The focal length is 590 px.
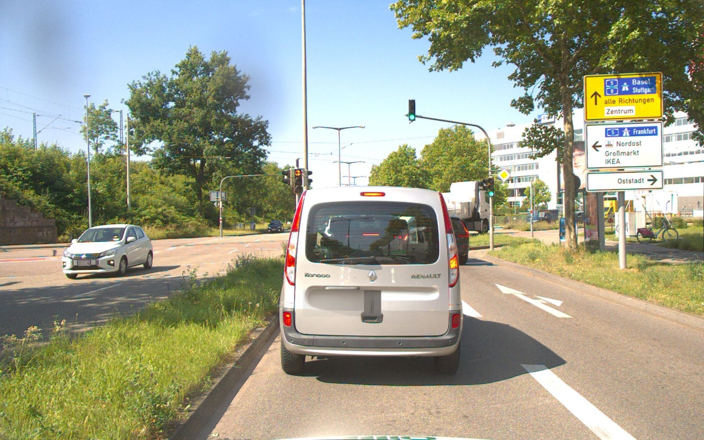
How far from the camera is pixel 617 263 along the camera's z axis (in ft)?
53.3

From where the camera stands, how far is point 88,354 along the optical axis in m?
5.48

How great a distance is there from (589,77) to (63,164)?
4456 centimetres

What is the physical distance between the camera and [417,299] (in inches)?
210

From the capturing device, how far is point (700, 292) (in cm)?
1041

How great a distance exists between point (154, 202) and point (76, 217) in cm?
796

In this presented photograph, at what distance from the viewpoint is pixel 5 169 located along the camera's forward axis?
141 ft

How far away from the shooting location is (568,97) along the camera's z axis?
22933 millimetres

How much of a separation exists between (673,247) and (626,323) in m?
16.9

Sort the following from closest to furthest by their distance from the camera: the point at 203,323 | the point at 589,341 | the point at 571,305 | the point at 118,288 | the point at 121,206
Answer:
1. the point at 203,323
2. the point at 589,341
3. the point at 571,305
4. the point at 118,288
5. the point at 121,206

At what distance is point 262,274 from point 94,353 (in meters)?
6.95

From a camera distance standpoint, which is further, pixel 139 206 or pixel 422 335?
pixel 139 206

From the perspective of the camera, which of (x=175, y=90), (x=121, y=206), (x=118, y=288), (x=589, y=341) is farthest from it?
(x=175, y=90)

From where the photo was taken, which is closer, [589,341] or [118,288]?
[589,341]

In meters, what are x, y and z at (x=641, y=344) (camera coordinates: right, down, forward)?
(3.47, 1.50, 7.26)

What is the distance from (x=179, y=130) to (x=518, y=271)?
57.3 meters

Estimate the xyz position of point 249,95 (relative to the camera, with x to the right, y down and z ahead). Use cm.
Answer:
(-1386, -1471, 7586)

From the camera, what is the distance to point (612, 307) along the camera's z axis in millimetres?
10349

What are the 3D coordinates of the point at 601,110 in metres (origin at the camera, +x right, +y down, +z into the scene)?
(6.40, -2.64, 15.51)

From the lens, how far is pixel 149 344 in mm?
5906

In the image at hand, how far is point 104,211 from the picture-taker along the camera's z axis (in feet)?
151

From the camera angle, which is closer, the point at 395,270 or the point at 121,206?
the point at 395,270

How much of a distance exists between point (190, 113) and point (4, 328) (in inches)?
2472
